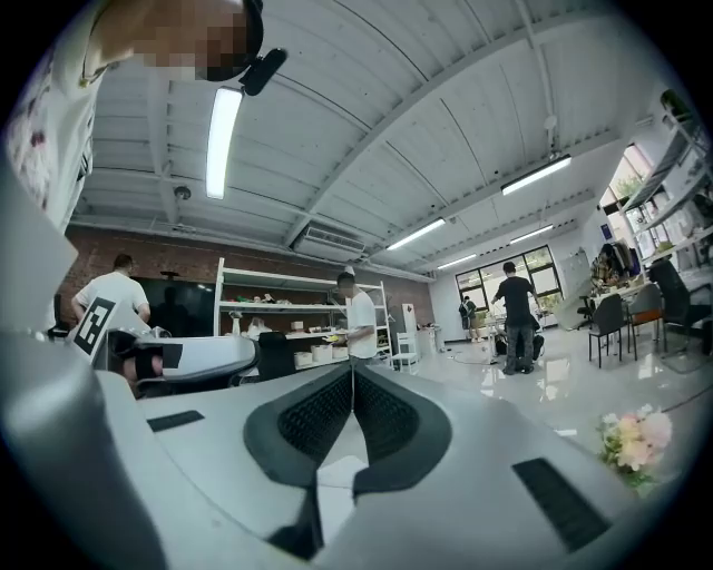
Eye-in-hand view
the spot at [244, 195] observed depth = 2.08 m
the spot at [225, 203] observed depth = 2.16 m
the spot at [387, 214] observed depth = 3.05 m
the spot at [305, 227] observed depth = 2.90 m
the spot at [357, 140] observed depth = 1.62 m
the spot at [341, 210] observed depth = 2.87 m
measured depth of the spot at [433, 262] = 5.18 m
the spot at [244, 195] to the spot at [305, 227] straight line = 1.15 m
